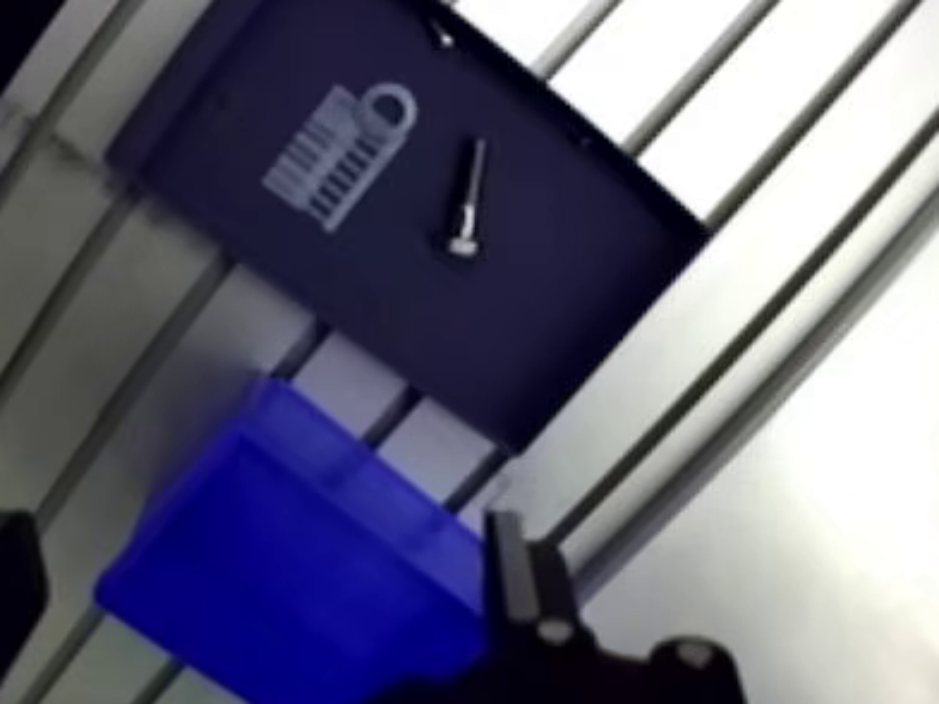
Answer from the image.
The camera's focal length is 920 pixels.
- How long do you think the white label is?
- 0.063 metres
- Checking: how far is the blue bin from my camera right now?
- 0.435 metres
- Say the depth of the white label.
- 0.353 metres
